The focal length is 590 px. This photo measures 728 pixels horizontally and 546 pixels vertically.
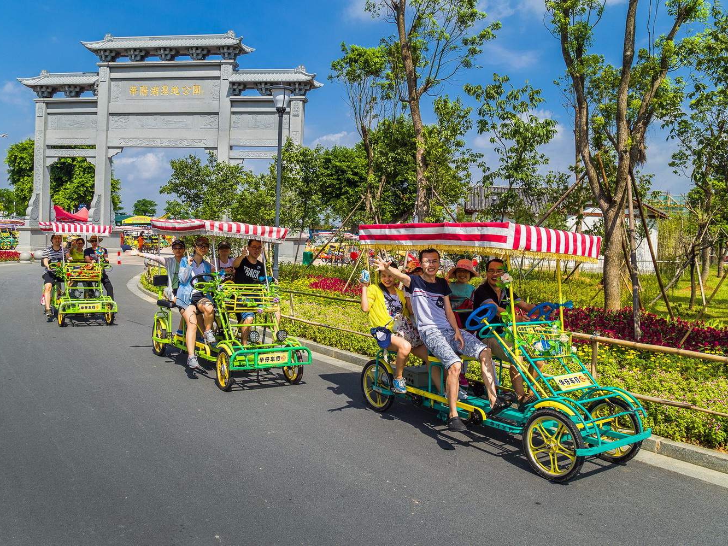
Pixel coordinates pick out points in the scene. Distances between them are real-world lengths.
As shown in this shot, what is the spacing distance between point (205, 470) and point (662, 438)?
168 inches

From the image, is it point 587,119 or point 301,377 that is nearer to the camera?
point 301,377

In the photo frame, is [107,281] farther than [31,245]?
No

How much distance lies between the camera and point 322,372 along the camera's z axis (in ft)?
28.3

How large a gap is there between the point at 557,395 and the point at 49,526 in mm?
4011

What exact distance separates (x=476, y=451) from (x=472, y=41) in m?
11.6

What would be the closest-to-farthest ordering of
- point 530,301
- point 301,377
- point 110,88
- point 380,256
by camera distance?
point 380,256
point 301,377
point 530,301
point 110,88

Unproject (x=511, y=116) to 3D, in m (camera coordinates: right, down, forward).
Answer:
(3.09, -3.27, 12.26)

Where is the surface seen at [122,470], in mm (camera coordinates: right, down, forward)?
(-1955, 1600, 4765)

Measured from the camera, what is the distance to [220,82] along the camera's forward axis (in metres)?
34.8

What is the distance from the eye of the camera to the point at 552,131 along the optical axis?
12.5 metres

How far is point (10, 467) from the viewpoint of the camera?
4781 mm

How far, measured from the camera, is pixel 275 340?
812 cm

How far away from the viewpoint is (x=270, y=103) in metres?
34.0

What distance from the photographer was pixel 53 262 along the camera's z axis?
1293 cm

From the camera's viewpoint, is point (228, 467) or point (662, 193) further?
point (662, 193)

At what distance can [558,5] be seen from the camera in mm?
11130

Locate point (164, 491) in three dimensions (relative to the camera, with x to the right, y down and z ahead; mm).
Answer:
(-1498, 1636, 4417)

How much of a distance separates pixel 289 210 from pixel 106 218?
24.0 m

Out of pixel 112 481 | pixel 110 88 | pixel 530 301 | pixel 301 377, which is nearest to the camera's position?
pixel 112 481

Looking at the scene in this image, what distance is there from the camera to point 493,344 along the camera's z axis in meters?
6.04

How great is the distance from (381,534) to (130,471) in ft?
7.18

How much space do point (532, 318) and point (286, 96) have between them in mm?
9299
